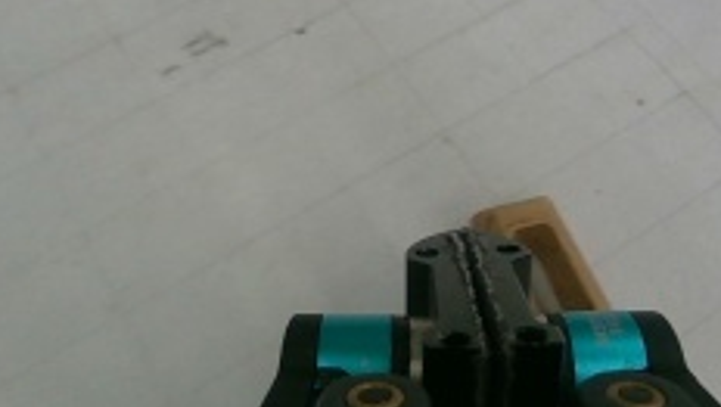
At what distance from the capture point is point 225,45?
0.496ft

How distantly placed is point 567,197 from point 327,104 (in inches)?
2.05

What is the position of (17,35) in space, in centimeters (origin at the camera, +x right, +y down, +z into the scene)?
(-7.5, -3.7, 15.5)

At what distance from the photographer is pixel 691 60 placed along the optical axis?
5.66 inches

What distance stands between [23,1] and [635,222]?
141 millimetres

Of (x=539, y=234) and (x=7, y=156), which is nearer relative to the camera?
(x=539, y=234)

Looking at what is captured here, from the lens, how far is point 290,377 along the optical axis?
7.9 cm

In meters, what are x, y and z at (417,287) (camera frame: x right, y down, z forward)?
(0.008, 0.012, 0.095)

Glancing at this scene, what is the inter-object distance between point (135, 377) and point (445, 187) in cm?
6.7

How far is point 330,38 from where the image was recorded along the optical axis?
150 mm

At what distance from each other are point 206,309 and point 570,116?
0.08 meters

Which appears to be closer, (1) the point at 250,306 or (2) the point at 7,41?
(1) the point at 250,306

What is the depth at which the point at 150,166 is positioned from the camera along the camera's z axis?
0.14m

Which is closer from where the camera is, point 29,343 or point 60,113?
point 29,343

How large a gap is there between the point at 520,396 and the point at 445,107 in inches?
3.15

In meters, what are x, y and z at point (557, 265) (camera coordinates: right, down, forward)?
(0.032, 0.010, 0.108)

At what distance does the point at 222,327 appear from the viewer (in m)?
0.12

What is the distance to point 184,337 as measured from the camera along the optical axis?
12.2 centimetres

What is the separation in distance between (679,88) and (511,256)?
7.4 cm

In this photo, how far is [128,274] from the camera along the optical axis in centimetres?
12.8

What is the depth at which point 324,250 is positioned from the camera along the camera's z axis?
0.423 ft
